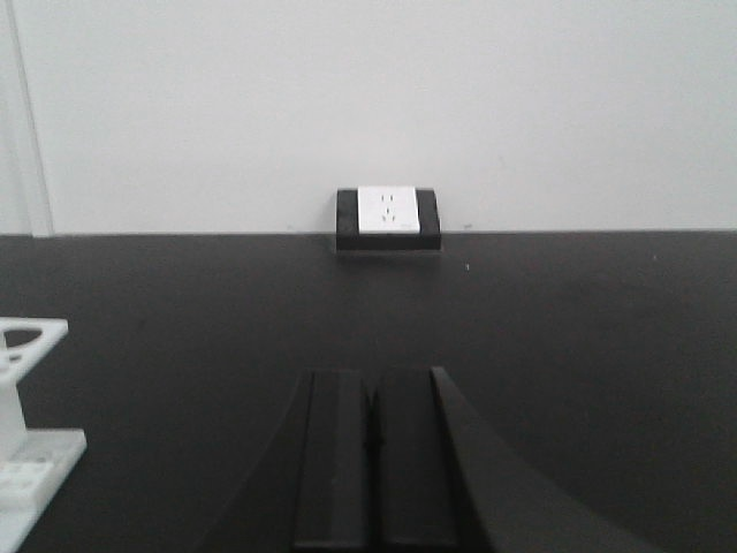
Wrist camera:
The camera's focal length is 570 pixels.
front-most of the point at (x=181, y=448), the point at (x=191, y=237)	The point at (x=181, y=448)
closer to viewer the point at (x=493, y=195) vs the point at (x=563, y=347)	The point at (x=563, y=347)
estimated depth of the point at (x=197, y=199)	33.4 in
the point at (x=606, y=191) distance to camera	34.5 in
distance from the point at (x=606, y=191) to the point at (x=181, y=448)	28.6 in
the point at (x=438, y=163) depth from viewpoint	33.4 in
